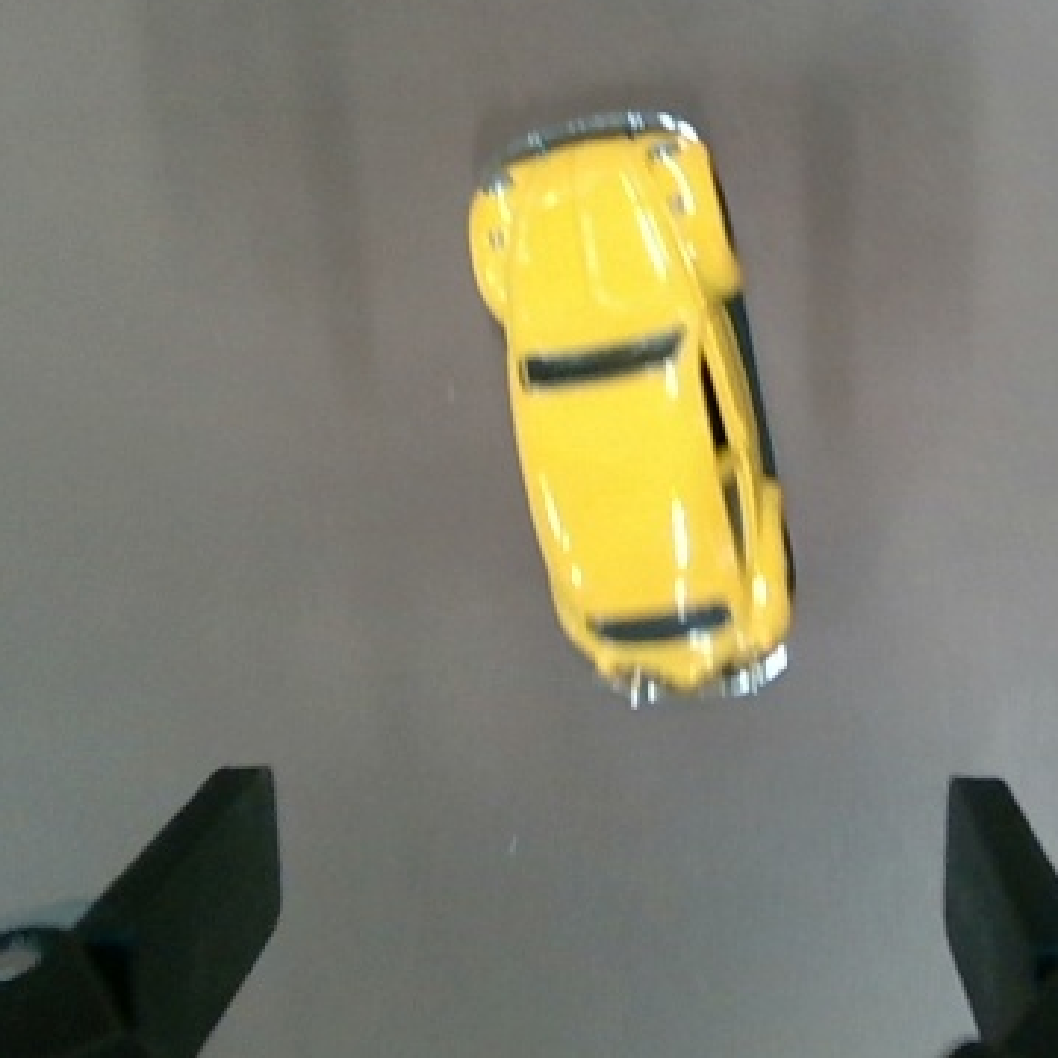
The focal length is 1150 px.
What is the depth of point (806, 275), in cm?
21.8
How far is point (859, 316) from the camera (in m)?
0.219
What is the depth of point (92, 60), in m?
0.223
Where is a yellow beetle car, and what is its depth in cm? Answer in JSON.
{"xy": [608, 275], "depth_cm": 19.3}
